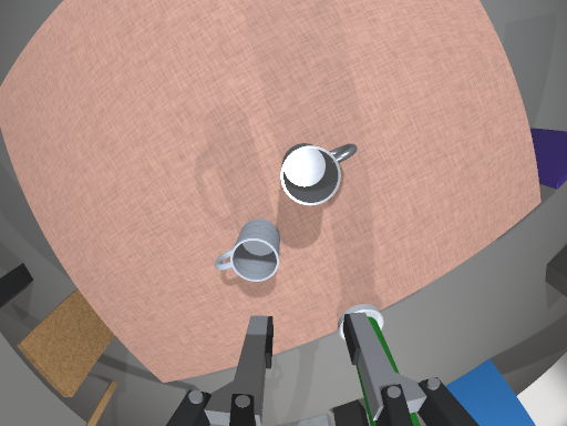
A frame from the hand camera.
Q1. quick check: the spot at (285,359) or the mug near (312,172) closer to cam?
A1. The mug near (312,172) is the nearer one.

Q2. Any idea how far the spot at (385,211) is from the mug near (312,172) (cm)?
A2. Estimated: 13.8 cm.

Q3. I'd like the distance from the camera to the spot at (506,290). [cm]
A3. 142.2 cm.

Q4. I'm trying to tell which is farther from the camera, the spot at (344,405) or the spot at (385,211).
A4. The spot at (344,405) is further.

